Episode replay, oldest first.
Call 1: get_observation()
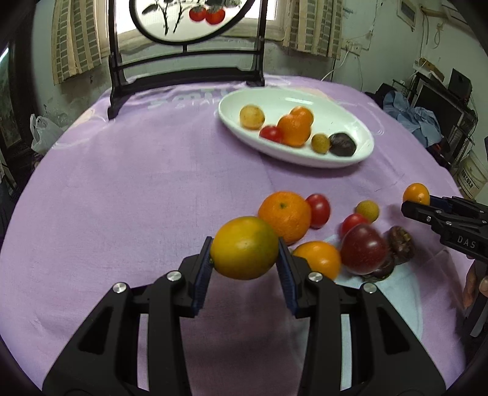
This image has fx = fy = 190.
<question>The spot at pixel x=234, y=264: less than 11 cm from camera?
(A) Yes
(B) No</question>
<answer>(A) Yes</answer>
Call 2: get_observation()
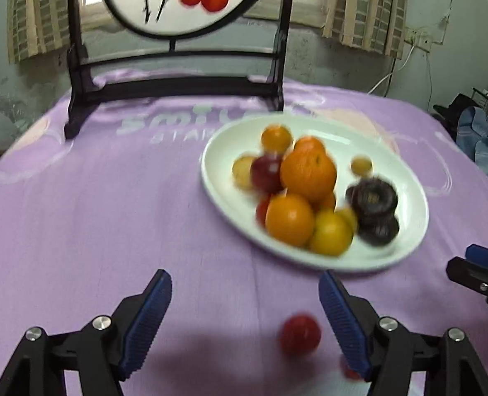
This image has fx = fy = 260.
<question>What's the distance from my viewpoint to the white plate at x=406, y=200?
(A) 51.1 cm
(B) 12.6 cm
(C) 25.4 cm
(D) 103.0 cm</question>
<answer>(C) 25.4 cm</answer>
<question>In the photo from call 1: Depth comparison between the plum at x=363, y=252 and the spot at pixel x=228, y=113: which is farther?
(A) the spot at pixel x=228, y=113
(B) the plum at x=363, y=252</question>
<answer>(A) the spot at pixel x=228, y=113</answer>
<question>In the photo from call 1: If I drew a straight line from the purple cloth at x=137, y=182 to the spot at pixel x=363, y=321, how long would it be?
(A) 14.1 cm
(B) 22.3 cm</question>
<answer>(B) 22.3 cm</answer>
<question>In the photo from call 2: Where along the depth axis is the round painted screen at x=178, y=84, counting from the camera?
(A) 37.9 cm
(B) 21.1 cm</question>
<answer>(A) 37.9 cm</answer>
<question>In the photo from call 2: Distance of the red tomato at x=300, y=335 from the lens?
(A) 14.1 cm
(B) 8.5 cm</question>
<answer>(A) 14.1 cm</answer>
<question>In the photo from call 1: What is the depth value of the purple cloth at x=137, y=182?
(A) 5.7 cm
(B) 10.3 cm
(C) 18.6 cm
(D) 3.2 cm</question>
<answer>(C) 18.6 cm</answer>
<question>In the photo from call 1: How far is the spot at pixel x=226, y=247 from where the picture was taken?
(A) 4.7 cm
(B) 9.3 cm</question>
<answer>(B) 9.3 cm</answer>
